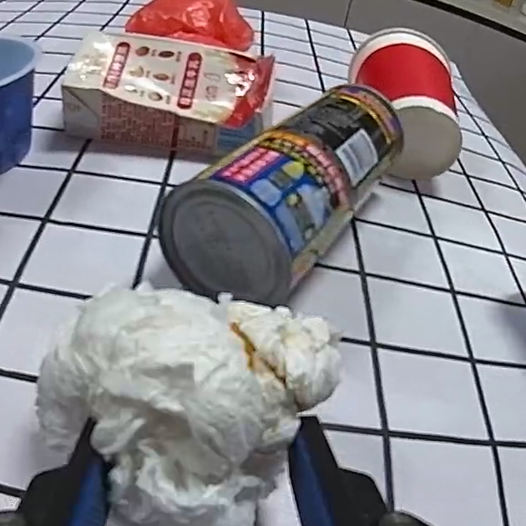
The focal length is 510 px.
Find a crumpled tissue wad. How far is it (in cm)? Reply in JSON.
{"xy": [189, 407], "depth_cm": 9.7}
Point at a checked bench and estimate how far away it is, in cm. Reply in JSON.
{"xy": [423, 315], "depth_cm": 20.0}
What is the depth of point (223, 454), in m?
0.098
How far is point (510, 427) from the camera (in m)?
0.165
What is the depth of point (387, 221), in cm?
24.0
